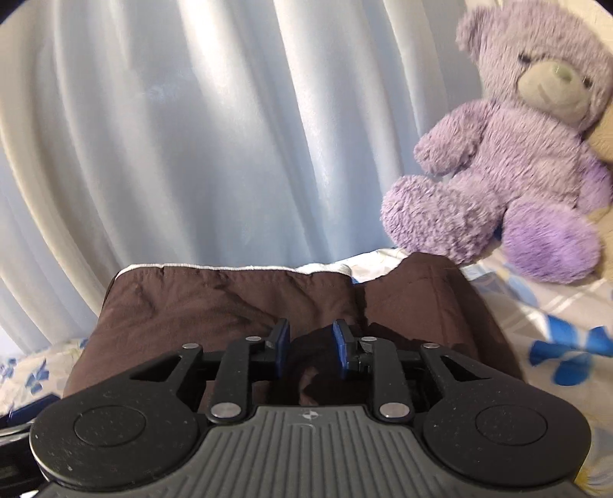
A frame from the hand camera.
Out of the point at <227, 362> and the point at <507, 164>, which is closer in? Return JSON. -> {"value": "point at <227, 362>"}
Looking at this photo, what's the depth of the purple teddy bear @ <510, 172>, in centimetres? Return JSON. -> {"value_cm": 25}
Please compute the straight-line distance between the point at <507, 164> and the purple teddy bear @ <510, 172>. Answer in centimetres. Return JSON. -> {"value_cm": 1}
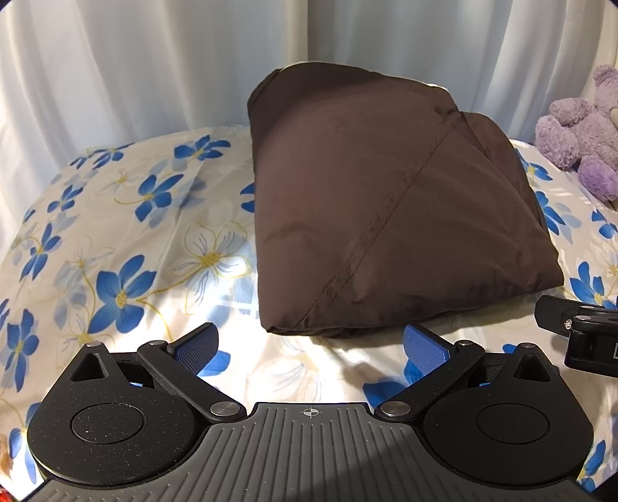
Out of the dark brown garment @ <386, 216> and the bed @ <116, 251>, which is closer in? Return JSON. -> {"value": "dark brown garment"}
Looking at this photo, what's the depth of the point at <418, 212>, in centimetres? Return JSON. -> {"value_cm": 19}
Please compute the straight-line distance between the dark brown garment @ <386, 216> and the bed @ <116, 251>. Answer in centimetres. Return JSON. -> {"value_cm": 32}
